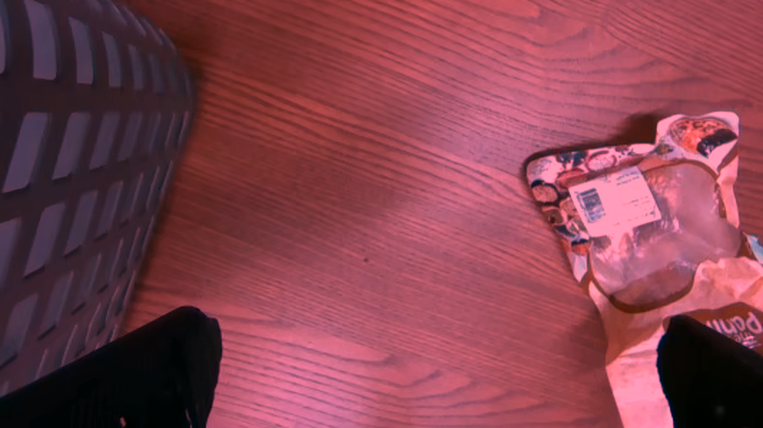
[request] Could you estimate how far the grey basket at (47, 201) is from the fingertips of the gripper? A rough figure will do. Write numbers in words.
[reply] fifteen centimetres
